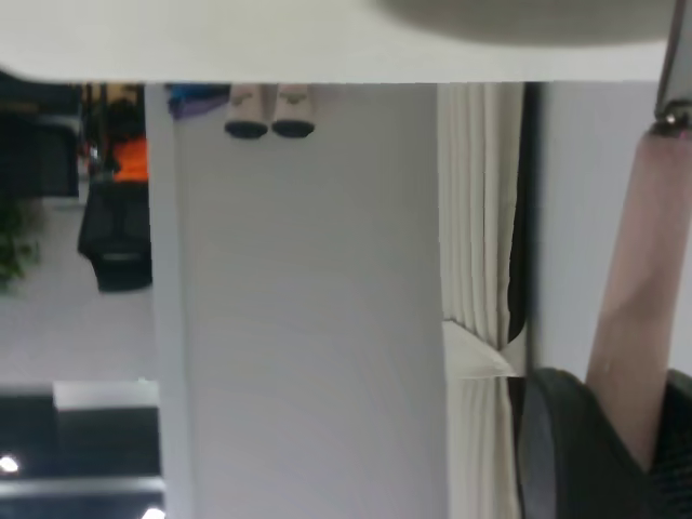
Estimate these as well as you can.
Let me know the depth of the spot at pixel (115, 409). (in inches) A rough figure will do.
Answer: It's about 158 in away.
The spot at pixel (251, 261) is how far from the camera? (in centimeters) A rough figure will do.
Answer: 158 cm.
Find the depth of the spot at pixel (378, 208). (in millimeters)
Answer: Its depth is about 1543 mm.
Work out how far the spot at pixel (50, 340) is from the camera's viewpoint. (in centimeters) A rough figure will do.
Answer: 400 cm or so.
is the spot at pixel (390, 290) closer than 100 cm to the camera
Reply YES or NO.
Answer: NO
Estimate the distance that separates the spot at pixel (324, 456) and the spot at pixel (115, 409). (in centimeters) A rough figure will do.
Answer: 278 cm
